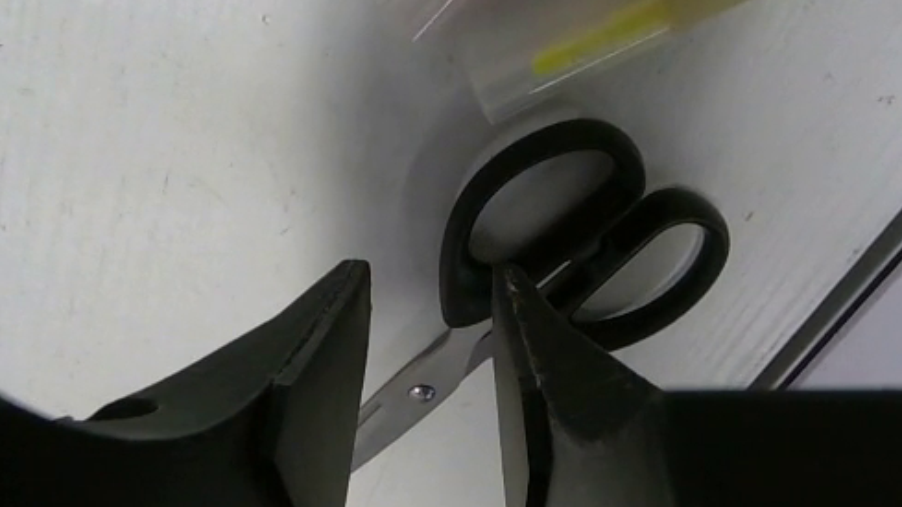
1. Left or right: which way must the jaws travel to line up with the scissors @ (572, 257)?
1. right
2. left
1
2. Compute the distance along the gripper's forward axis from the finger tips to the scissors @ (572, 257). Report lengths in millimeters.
13 mm.
